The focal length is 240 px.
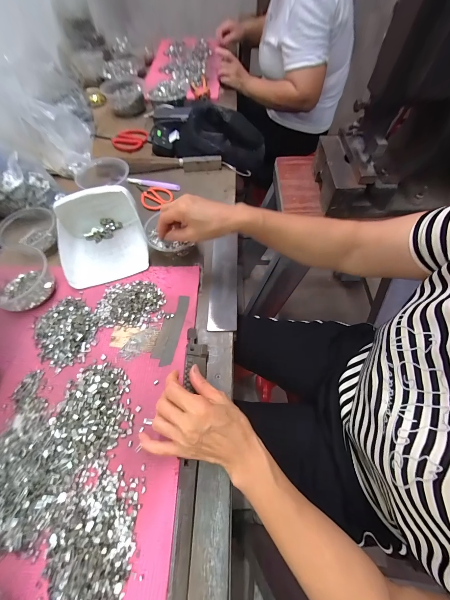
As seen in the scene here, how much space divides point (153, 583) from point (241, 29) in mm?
1618

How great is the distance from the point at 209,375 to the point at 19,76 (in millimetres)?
799

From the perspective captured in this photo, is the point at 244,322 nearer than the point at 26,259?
No

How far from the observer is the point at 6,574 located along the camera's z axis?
261mm

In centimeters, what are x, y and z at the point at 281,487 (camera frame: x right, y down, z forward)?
(6.0, 20.2, 26.0)

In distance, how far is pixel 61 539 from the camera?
262mm

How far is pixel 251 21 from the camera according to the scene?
959mm

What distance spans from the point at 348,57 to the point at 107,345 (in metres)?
1.240

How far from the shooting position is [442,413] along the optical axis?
0.223m

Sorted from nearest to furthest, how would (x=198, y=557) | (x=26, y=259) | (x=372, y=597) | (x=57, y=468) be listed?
(x=372, y=597) → (x=198, y=557) → (x=57, y=468) → (x=26, y=259)

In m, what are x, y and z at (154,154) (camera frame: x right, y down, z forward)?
(-0.181, -0.373, 0.617)

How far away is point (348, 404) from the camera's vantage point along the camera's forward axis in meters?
0.365

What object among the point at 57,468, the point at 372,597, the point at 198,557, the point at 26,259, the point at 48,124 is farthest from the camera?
the point at 48,124

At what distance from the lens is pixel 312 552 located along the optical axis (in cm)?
23.8

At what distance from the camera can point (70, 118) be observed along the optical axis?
64.8 centimetres

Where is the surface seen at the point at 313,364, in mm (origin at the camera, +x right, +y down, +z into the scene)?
(208, 151, 563)

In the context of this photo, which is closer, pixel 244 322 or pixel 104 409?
pixel 104 409

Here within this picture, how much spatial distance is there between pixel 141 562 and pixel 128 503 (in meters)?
0.056

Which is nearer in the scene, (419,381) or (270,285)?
(419,381)

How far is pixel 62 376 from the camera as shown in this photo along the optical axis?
36.3cm

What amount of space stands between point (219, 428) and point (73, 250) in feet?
1.385

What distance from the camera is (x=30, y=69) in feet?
1.886

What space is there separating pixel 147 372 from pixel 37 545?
211mm
